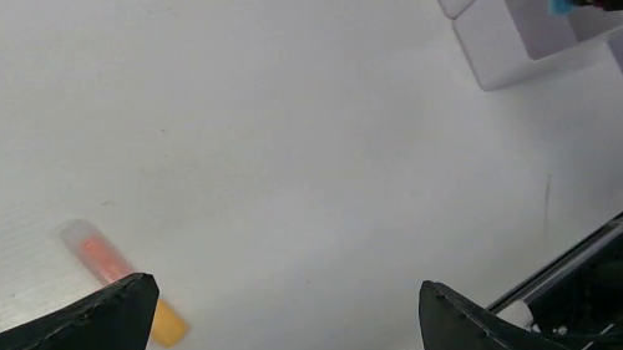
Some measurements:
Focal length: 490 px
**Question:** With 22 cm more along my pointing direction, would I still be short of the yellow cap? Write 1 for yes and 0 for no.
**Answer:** 0

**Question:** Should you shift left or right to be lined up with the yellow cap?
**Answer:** Left.

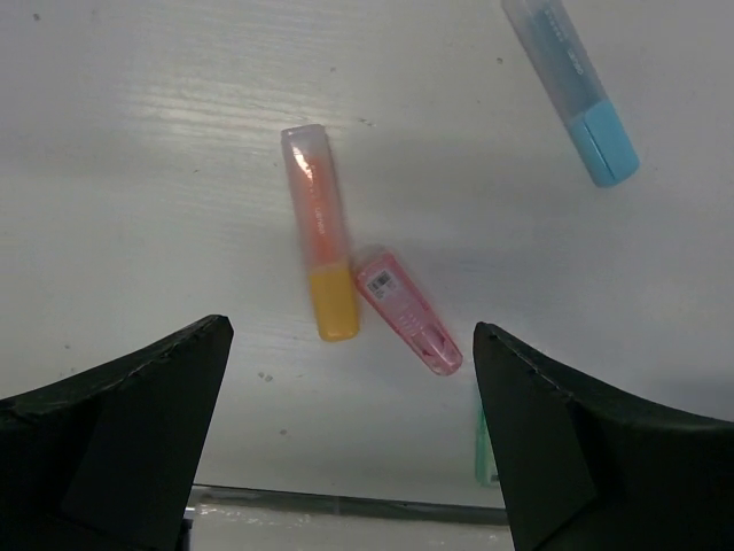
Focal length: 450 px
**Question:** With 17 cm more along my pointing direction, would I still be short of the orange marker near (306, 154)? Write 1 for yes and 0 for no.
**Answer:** 0

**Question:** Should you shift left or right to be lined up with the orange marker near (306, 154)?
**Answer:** Left.

